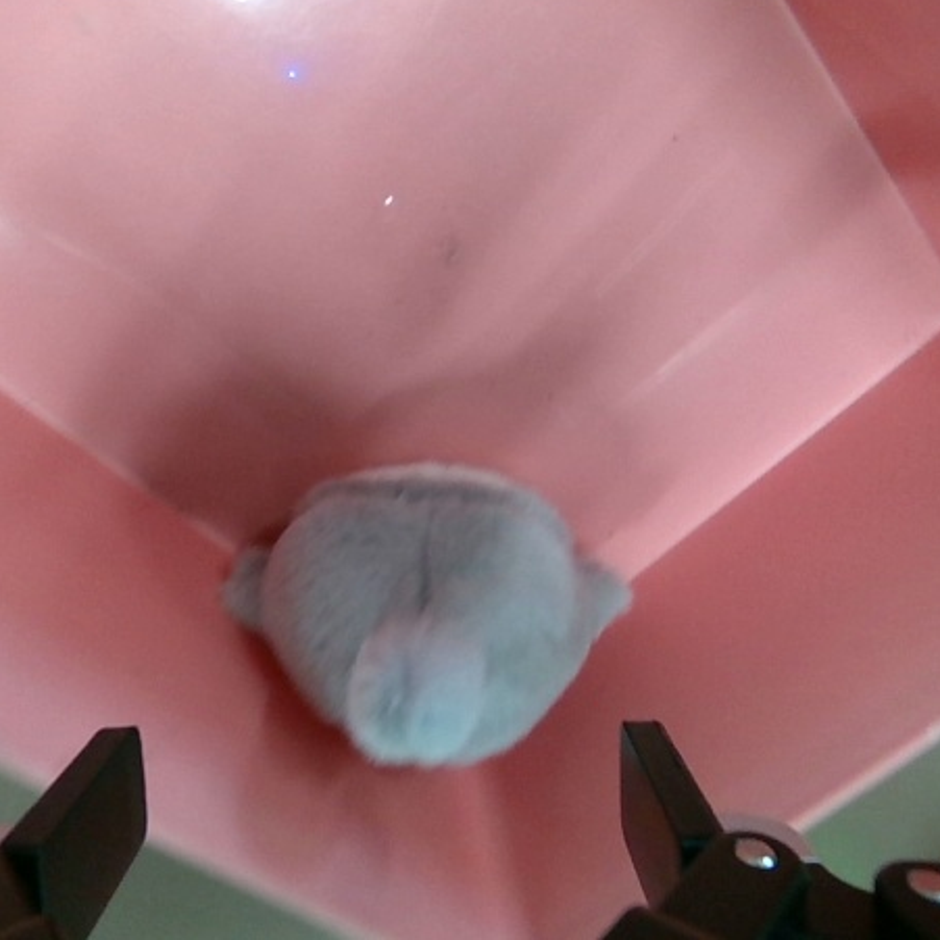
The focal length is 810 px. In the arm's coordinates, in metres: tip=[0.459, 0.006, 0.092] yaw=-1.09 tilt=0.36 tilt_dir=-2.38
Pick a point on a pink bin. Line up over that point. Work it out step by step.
Pink bin: at (697, 236)
Going straight down, the gripper lands at: (377, 670)
Offset right in the image: about 0.098 m
Offset up in the image: about 0.076 m
Image right, in the arm's axes = (cos(yaw), sin(yaw)) = (cos(-1.09), sin(-1.09)) = (0.462, -0.887)
Image up, in the arm's axes = (-sin(yaw), cos(yaw)) = (0.887, 0.462)
Move = offset right * image right + offset up * image up = 0.098 * (0.462, -0.887) + 0.076 * (0.887, 0.462) = (0.113, -0.052) m
Goal = tip + move = (0.459, 0.006) + (0.113, -0.052) = (0.572, -0.046) m
Distance to move = sqrt(0.113^2 + (-0.052)^2) = 0.124 m
Lined up before the move (within 0.02 m)? 0.124 >= 0.02, so no
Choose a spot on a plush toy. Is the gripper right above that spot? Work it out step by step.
Plush toy: at (428, 605)
Going straight down, the gripper lands at: (377, 670)
Offset right in the image: about 0.013 m
Offset up in the image: about 0.005 m
Image right, in the arm's axes = (cos(yaw), sin(yaw)) = (cos(-1.09), sin(-1.09)) = (0.462, -0.887)
Image up, in the arm's axes = (-sin(yaw), cos(yaw)) = (0.887, 0.462)
Move = offset right * image right + offset up * image up = 0.013 * (0.462, -0.887) + 0.005 * (0.887, 0.462) = (0.010, -0.009) m
Goal = tip + move = (0.459, 0.006) + (0.010, -0.009) = (0.469, -0.003) m
Distance to move = sqrt(0.010^2 + (-0.009)^2) = 0.013 m
Lined up (within 0.02 m)? 0.013 < 0.02, so yes
